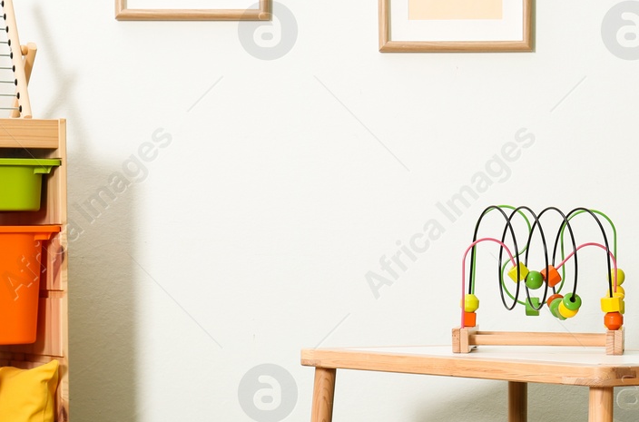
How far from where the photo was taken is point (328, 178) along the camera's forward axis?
11.3 feet

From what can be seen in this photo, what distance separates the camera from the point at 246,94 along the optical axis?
3.48 meters

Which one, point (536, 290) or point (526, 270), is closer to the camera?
point (526, 270)

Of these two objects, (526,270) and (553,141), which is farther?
(553,141)

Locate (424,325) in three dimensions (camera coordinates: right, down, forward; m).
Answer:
(0.29, 0.31, 3.41)

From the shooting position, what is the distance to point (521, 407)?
3.20 metres

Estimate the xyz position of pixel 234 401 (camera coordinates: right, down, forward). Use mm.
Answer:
(-230, 523, 3461)

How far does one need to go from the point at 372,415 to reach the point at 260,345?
363 mm

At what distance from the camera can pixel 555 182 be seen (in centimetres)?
336

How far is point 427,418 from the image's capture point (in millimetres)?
3401

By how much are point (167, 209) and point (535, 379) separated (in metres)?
1.42

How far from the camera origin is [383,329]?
342 cm

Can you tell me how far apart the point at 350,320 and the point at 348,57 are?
0.72 meters

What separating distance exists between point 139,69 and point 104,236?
0.47 meters

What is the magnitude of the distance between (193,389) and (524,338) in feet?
3.59

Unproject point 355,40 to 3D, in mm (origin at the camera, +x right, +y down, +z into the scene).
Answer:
(100, -470, 3445)

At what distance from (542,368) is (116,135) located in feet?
5.18

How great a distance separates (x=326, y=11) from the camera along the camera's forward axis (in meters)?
3.45

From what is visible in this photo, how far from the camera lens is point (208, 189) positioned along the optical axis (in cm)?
348

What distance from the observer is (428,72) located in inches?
134

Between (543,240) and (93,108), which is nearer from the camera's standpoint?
(543,240)
